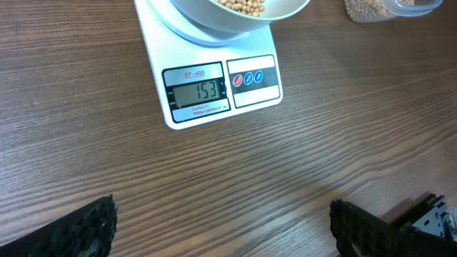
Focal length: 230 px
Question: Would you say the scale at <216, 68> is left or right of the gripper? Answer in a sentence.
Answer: With respect to the fingers, the scale at <216, 68> is located on the left.

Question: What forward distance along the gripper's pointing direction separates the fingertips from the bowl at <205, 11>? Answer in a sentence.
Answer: The axial distance from the jaws to the bowl at <205, 11> is 136 mm.

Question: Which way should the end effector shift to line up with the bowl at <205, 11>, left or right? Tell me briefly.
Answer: The bowl at <205, 11> lies to the gripper's left.

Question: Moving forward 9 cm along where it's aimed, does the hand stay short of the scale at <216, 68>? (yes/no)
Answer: yes

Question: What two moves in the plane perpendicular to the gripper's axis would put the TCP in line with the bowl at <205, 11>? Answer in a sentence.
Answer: It's 19 mm to the left and 76 mm up in the gripper's frame.

